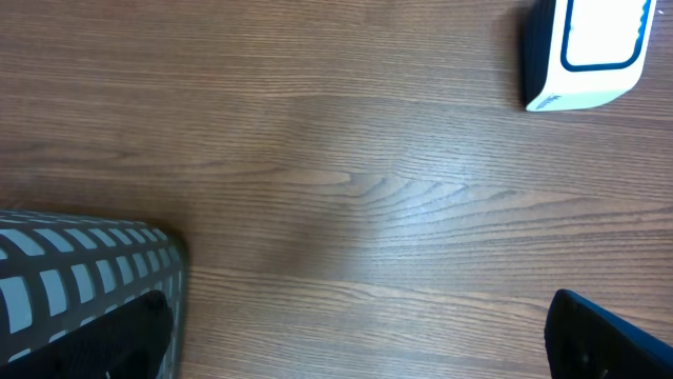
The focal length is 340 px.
Q1. In this image, is the white barcode scanner less than 9 in from the tips of the fingers?
Options: Yes | No
A1. No

Q2. How far are the pincers' tips from the grey basket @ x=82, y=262?
Options: 7.5 in | 3.7 in | 1.9 in
A2. 7.5 in

